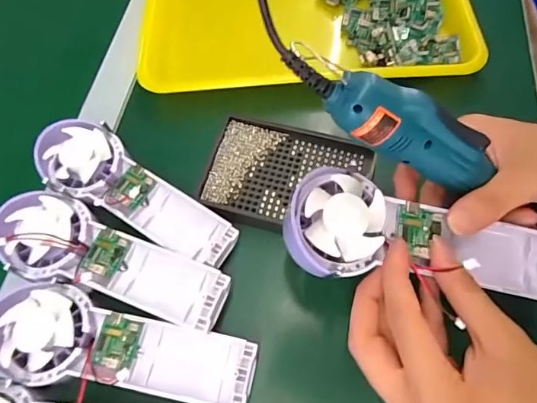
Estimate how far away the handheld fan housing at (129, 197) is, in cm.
34.1
